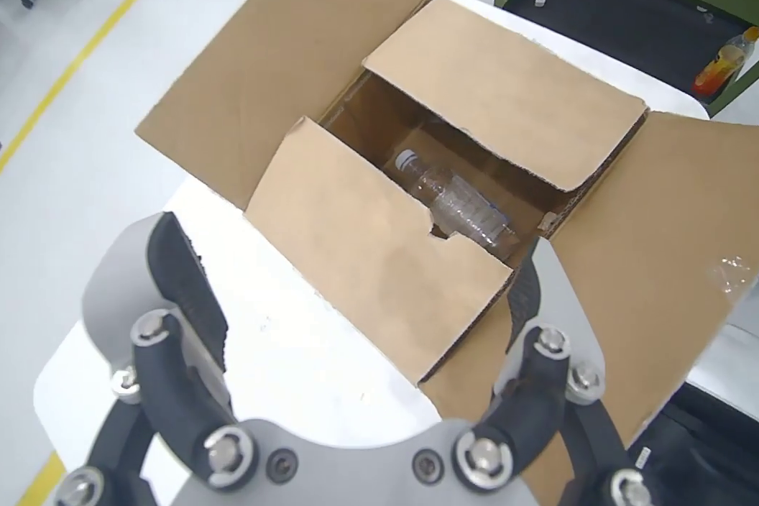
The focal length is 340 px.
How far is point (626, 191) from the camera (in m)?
0.246
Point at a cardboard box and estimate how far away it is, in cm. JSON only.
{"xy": [341, 66], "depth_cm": 34.9}
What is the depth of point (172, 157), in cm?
31.6
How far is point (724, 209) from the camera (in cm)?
19.2
